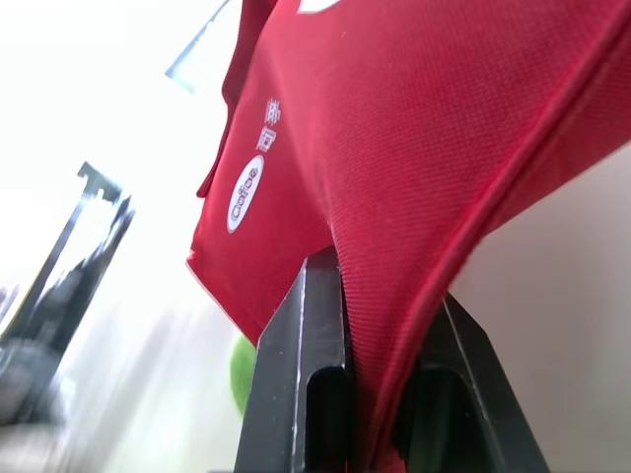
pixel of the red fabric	x=414, y=177
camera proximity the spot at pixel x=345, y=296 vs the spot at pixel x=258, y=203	The spot at pixel x=345, y=296
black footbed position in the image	Not found
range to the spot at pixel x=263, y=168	148 mm
